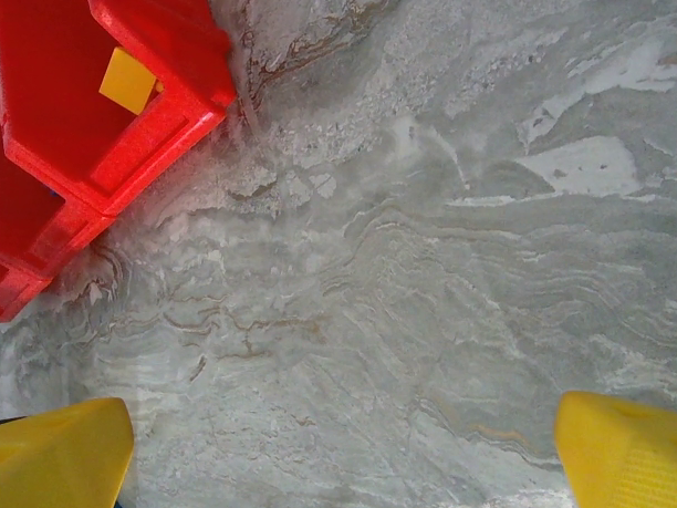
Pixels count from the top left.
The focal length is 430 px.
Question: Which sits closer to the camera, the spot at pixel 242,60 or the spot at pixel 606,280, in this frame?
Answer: spot at pixel 606,280

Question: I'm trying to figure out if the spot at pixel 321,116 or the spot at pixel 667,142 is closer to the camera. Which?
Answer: spot at pixel 667,142

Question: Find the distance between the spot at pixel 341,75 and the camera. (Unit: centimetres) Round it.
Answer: 20

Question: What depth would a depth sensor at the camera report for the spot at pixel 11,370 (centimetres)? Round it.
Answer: 49

